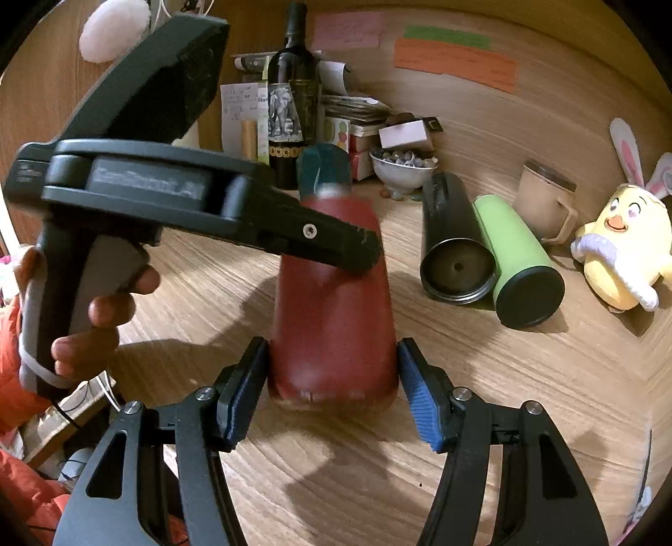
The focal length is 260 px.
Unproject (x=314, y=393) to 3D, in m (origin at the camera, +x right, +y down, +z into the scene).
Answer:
(-0.006, 0.042, 0.089)

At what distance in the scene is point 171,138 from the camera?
4.58 inches

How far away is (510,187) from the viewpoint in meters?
0.336

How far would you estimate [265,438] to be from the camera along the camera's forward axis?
0.389ft

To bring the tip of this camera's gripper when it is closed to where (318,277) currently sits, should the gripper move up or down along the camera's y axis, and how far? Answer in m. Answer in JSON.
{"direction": "up", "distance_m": 0.037}

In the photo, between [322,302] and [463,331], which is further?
[463,331]

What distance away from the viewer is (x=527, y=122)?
259 millimetres

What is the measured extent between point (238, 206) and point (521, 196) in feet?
1.254

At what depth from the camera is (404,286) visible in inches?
8.71

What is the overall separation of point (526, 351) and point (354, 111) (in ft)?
1.225

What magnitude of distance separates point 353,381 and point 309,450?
0.198 ft

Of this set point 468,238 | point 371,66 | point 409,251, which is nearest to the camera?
point 468,238

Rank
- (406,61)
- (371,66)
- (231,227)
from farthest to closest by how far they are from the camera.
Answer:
(371,66) > (406,61) > (231,227)

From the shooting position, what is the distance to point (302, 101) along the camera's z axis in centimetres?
29.0

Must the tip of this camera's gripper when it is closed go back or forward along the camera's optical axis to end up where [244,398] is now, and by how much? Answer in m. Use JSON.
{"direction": "back", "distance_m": 0.051}

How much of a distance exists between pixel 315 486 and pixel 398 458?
0.046 m

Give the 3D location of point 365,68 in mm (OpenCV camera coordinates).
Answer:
(65, -391, 361)

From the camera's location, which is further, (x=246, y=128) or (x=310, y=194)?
(x=246, y=128)

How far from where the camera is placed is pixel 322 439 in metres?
0.121

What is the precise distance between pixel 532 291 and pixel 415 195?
0.259m

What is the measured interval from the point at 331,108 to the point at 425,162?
0.164 m

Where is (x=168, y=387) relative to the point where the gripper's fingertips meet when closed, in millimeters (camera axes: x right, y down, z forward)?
(-105, 33, 4)

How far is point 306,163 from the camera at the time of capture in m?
0.291

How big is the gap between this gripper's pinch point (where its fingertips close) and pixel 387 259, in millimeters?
143

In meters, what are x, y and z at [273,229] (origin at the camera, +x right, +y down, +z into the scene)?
(-0.017, -0.015, 0.074)

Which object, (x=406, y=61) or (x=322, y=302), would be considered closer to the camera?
(x=322, y=302)

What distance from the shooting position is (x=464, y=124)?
0.328 m
